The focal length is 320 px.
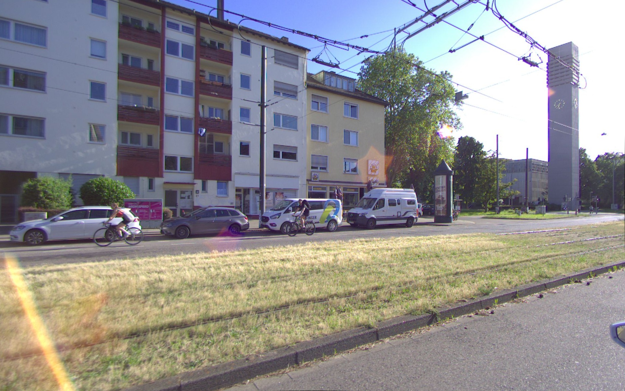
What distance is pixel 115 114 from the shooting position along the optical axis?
22.1 m

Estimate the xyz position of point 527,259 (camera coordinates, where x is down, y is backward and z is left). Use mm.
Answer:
(1353, -7362, -4877)

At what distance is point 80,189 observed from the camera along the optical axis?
1926 cm

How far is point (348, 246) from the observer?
9410 millimetres

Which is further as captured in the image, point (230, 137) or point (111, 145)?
point (230, 137)

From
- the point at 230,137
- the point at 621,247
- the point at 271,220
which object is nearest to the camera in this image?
the point at 621,247

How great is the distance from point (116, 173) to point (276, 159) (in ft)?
40.4

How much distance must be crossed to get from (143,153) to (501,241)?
22.6m

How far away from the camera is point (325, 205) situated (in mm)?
20103

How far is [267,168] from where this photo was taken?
2823 cm

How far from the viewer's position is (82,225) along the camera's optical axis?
13465mm

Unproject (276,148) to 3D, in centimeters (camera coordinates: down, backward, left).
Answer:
(-430, -2885, 344)

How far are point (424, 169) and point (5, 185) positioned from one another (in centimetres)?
5241

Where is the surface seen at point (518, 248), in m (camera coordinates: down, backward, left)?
(1.40, -9.22, -5.85)

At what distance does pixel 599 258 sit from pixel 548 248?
1.62 metres

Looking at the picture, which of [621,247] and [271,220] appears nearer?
[621,247]

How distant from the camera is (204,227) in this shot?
16.2m

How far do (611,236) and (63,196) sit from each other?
2698 cm

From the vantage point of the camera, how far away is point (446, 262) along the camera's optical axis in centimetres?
696

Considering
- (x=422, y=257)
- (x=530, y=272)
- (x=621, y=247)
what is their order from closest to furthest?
(x=530, y=272) → (x=422, y=257) → (x=621, y=247)

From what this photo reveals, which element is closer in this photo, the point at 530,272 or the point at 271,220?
the point at 530,272

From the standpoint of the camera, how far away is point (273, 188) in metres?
28.8

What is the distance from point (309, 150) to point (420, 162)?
96.6ft
